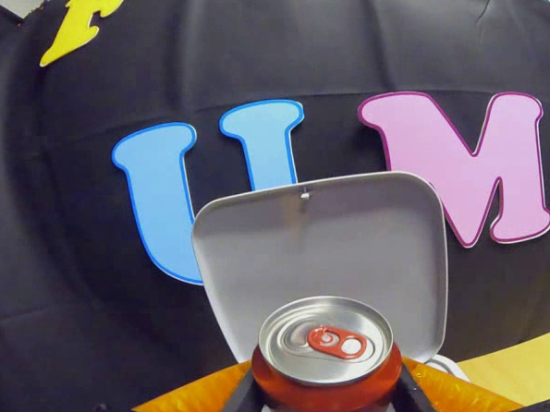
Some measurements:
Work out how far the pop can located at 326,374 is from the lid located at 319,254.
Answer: ~131 millimetres
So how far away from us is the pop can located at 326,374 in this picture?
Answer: ~87 millimetres
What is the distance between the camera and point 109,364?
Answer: ~506 millimetres
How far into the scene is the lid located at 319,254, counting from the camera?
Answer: ~214 millimetres
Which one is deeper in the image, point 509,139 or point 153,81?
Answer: point 153,81
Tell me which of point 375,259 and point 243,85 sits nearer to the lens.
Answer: point 375,259
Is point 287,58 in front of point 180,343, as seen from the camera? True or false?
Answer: true
